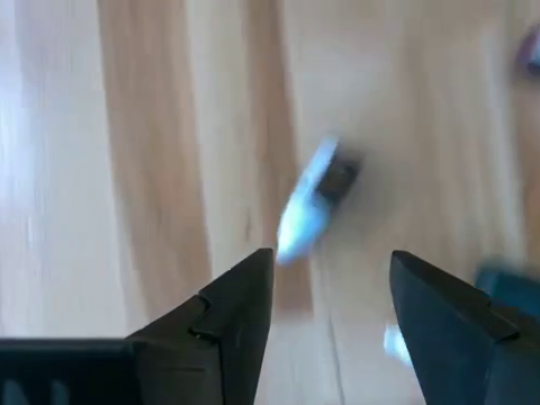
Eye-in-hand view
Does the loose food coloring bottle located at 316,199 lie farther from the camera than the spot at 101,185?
no

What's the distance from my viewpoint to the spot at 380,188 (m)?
Estimated at 0.151m.

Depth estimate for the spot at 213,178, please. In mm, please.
168mm.

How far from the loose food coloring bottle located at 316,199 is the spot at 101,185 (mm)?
Roughly 106mm.

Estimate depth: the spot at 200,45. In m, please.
Somewhere near 0.171m.

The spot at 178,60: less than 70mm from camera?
no

